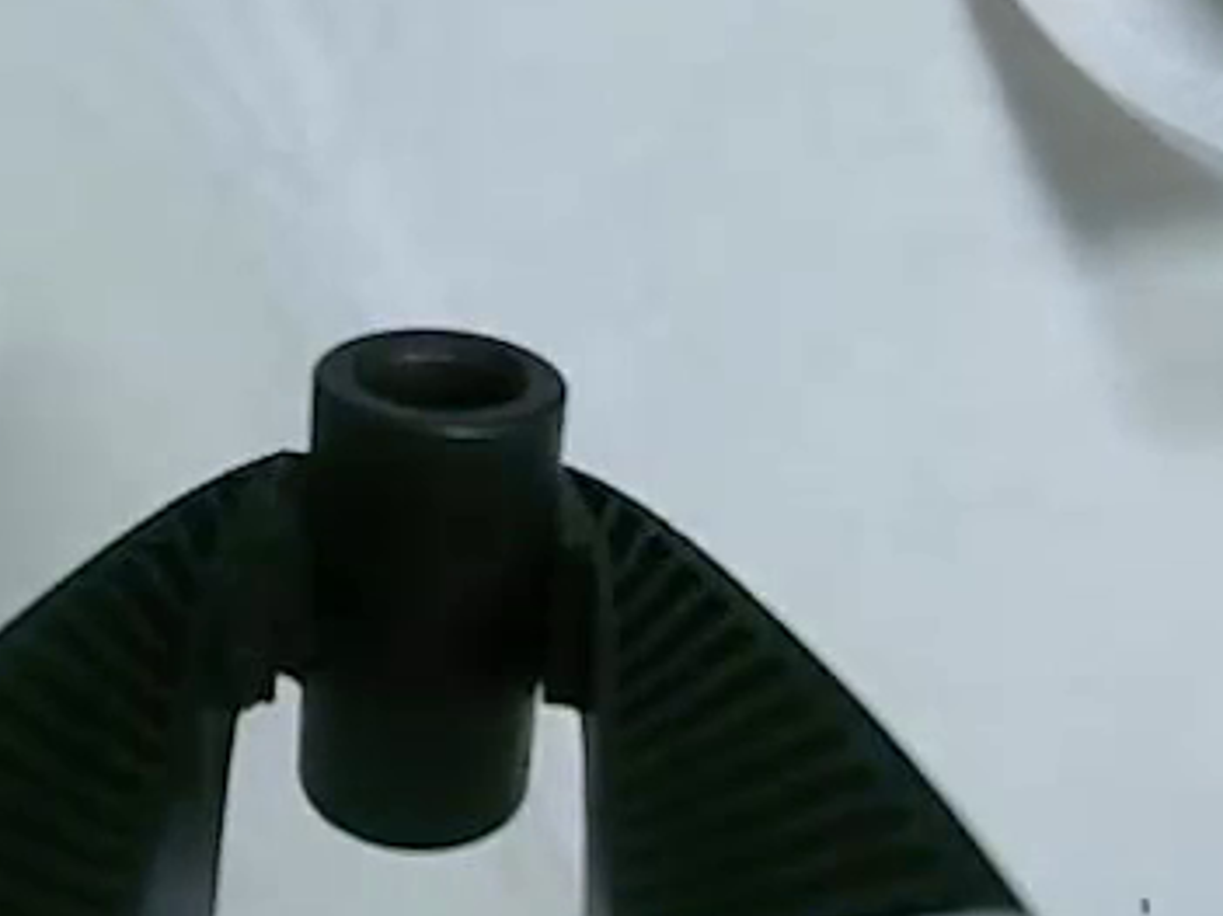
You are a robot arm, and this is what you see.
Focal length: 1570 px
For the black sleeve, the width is 2.2 cm.
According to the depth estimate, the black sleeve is 12.5 cm from the camera.
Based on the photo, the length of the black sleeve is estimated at 4.5 cm.
